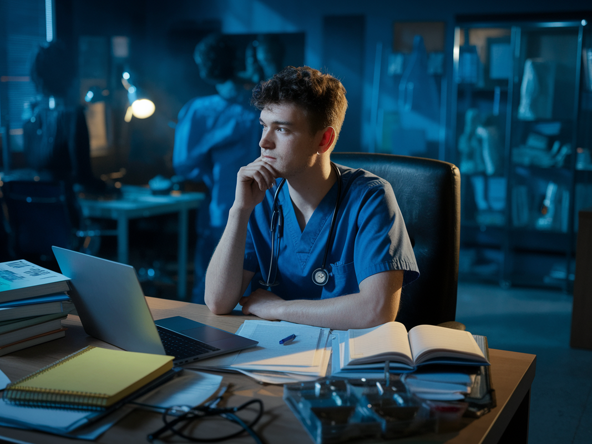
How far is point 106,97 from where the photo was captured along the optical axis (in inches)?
170

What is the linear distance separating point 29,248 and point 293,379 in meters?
2.66

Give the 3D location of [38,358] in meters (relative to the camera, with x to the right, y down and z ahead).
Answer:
(-0.50, 0.27, 1.14)

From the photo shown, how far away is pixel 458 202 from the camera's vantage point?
161 centimetres

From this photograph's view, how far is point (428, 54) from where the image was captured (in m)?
4.38

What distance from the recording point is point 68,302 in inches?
52.6

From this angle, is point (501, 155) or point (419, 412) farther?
point (501, 155)

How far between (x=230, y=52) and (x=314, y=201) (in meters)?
2.78

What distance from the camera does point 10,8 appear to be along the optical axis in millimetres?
4135

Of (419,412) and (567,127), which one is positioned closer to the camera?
(419,412)

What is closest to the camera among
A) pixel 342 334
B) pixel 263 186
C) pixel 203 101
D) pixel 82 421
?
pixel 82 421

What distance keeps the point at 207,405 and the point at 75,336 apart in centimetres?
47

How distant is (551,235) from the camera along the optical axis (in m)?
4.48

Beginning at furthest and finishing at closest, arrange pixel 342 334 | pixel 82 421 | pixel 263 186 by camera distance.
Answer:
1. pixel 263 186
2. pixel 342 334
3. pixel 82 421

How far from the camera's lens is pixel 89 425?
859 millimetres

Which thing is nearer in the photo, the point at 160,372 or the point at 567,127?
the point at 160,372

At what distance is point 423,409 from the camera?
2.84 feet

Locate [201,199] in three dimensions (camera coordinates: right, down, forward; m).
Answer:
(-0.63, -0.15, 3.92)

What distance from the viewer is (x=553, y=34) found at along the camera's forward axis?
419 cm

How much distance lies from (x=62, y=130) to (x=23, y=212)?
0.79 meters

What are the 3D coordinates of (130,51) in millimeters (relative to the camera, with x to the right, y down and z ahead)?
(-1287, -1328, 4571)

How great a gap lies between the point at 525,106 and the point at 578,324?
5.70 ft

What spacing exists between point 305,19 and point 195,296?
2.30 metres
